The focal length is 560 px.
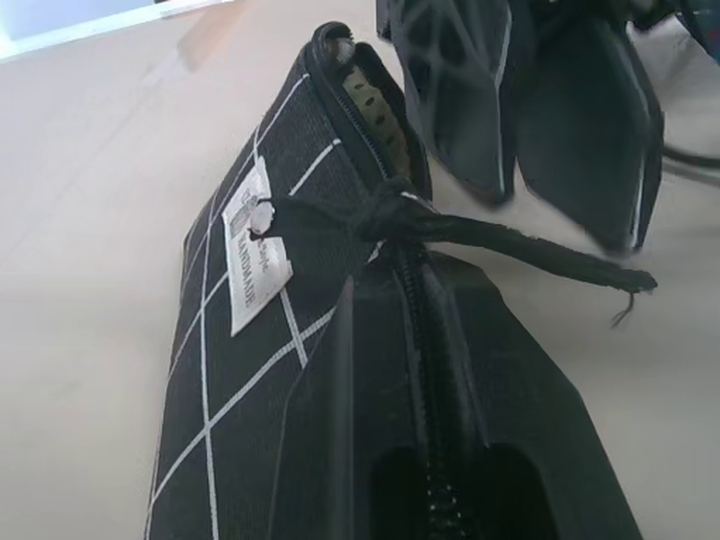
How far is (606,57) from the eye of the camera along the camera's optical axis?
0.344 ft

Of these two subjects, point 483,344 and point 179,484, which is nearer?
point 483,344

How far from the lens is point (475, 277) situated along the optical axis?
0.081 meters

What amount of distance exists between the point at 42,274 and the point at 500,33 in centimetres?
27.8

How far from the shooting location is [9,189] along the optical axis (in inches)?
15.15

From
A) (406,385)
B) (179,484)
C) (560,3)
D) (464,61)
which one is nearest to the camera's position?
(406,385)

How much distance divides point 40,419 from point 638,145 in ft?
0.720

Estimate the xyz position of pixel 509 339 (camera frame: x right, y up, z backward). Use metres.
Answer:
(0.019, -0.009, -0.070)

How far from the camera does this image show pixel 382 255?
0.095 metres

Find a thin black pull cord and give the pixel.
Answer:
(529, 254)

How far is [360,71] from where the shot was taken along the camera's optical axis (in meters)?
0.175

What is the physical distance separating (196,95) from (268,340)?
1.071 ft

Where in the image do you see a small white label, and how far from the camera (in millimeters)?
(254, 260), 172 millimeters

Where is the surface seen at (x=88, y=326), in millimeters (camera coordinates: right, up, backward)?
(-119, -25, -244)

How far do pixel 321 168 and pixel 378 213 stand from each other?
0.063 m

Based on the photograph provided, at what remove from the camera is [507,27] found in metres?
0.088

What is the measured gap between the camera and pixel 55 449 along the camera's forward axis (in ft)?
0.650

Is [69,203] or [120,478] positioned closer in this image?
[120,478]

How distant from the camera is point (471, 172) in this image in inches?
3.81
